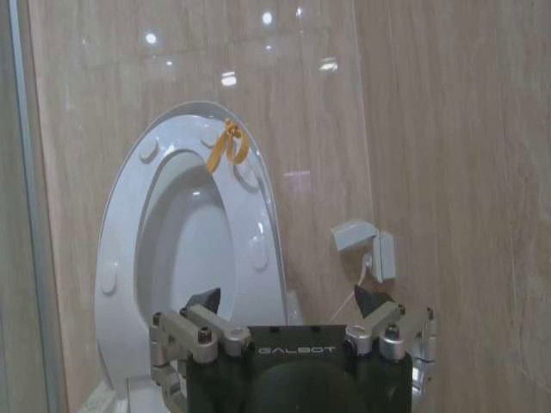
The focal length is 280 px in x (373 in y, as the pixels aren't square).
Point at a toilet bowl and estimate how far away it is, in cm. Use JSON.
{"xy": [188, 231], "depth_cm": 63.8}
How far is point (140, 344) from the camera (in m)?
0.527
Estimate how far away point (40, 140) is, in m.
0.924
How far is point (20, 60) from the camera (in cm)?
87.9
